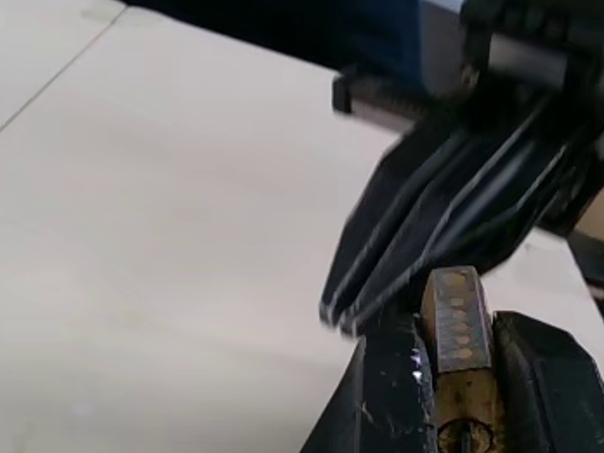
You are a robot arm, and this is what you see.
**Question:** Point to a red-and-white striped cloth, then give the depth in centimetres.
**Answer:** No red-and-white striped cloth in this image

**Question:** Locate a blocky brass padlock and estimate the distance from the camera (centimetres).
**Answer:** column 459, row 354, 8.6 centimeters

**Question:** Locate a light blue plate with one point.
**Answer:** No light blue plate visible

